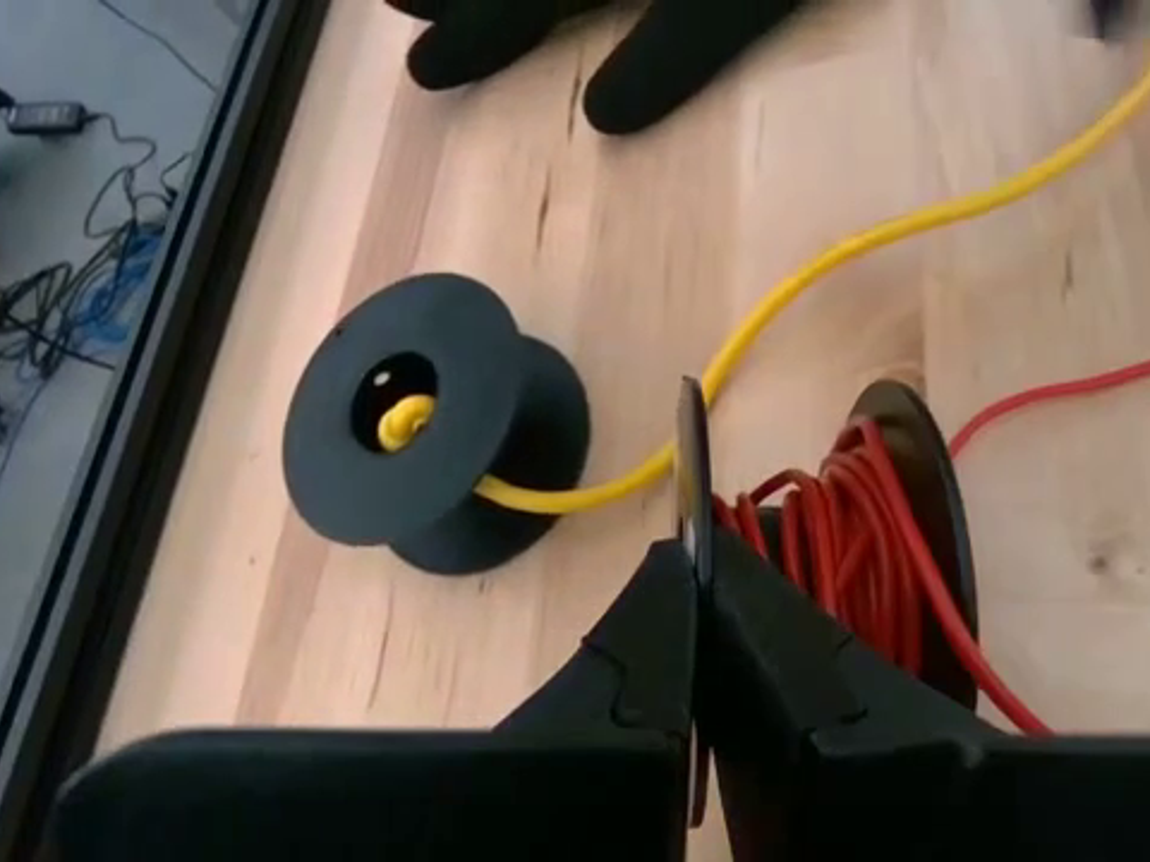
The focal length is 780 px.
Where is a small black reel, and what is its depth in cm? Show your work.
Location: (430, 343)
Edge pixels: (384, 541), (503, 304)
Size in pixels = √((503 − 384)² + (541 − 304)²) = 265 px
Physical size ≈ 5.8 cm
Distance from the camera = focal length × physical size ÷ size in pixels = 780 × 5.8 ÷ 265 = 17.1 cm
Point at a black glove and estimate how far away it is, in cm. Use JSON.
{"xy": [660, 51], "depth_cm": 21.4}
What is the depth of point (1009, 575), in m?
0.145
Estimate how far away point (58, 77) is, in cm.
224.5
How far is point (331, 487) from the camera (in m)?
0.175
